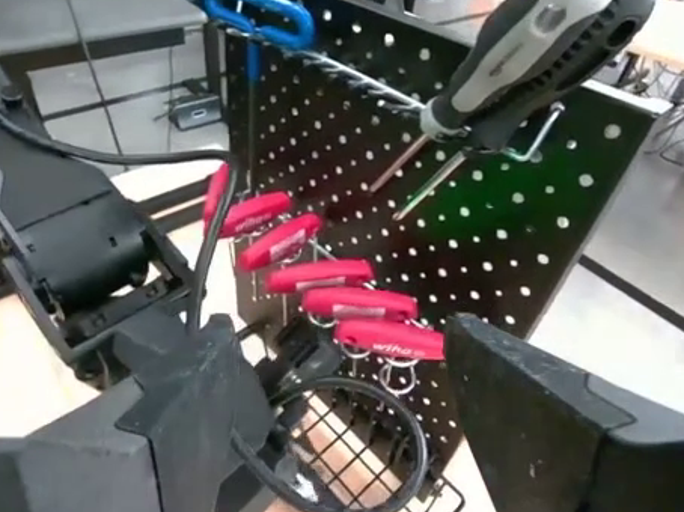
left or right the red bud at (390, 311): red bud not found
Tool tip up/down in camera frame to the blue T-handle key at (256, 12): up
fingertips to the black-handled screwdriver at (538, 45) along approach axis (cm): 9
